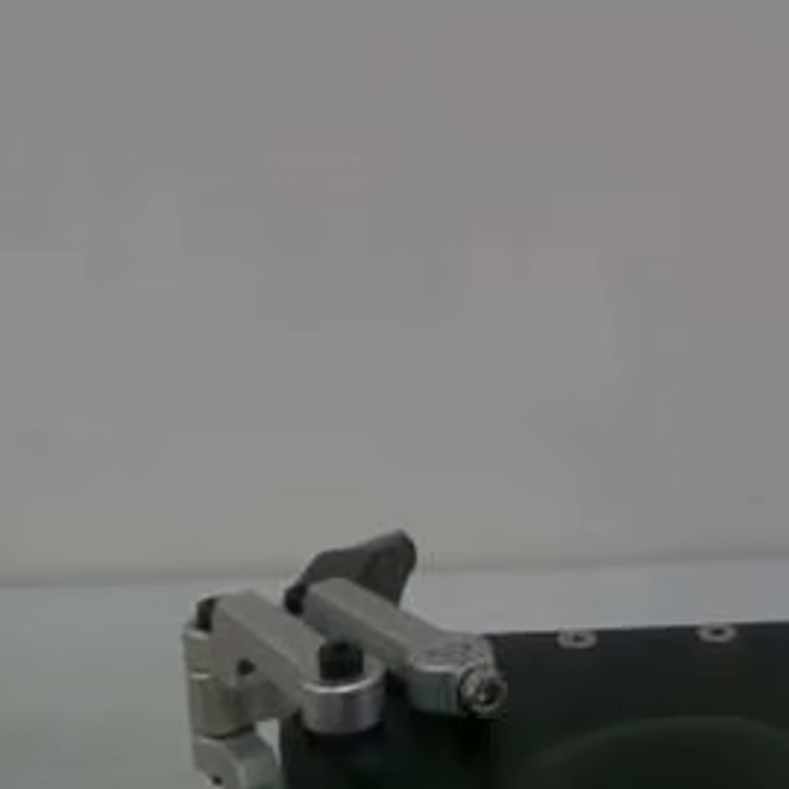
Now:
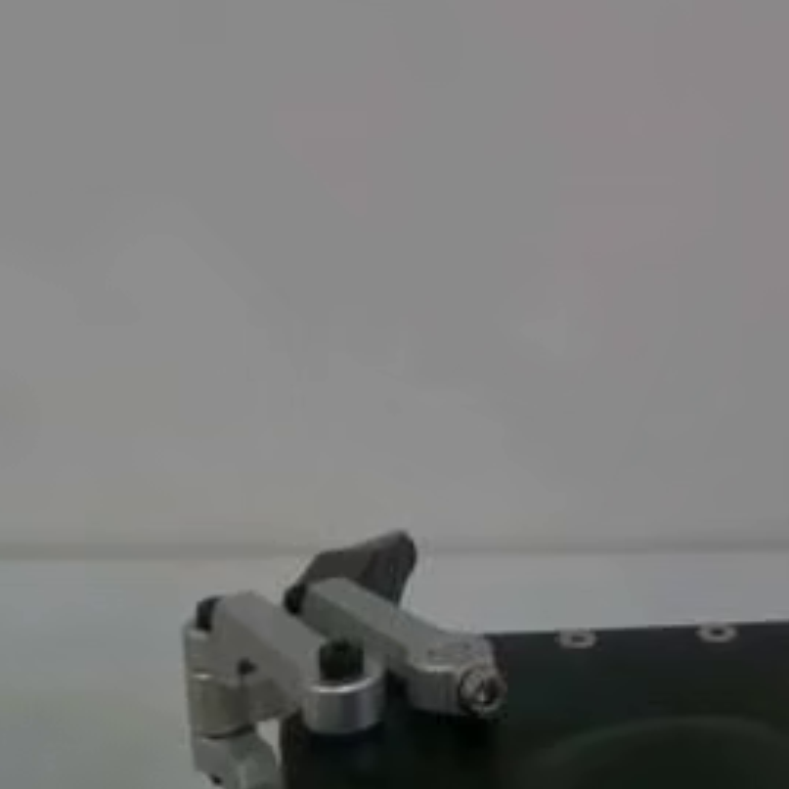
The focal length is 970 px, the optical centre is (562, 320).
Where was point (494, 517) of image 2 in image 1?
[514, 533]
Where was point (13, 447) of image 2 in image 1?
[47, 478]
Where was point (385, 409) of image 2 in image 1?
[406, 430]
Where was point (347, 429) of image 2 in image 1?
[370, 451]
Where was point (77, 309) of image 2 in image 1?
[108, 343]
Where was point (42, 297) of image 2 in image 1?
[74, 332]
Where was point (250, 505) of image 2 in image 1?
[277, 528]
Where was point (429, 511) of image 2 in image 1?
[451, 529]
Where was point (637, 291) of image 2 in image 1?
[646, 310]
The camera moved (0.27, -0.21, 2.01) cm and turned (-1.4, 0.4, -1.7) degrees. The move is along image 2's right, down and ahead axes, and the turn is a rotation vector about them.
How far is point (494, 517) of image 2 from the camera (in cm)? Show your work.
Match in image 1: (514, 533)
Lens distortion: small
With the camera's turn undone = (514, 533) rotated by (1.4, -0.4, 1.7) degrees = (502, 507)
Disparity in y = 507 − 517 = -10 px
Pixels from centre = 507 − 320 = 187 px
Depth = (focal length × move down − pixels from centre × move ahead) / disparity = (970 × (-0.21) − 187 × 2.01) / (-10) = (-203.7 − 375.87) / (-10) = -579.57 / (-10) = 58.0 cm
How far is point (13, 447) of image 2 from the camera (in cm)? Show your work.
Match in image 1: (47, 478)
Lens distortion: small
With the camera's turn undone = (47, 478) rotated by (1.4, -0.4, 1.7) degrees = (36, 439)
Disparity in x = 36 − 13 = 23 px
Pixels from centre = 36 − 562 = -526 px
Depth = (focal length × move right − pixels from centre × move ahead) / disparity = (970 × 0.27 − (-526) × 2.01) / 23 = (261.9 − (-1057.26)) / 23 = 1319.16 / 23 = 57.4 cm
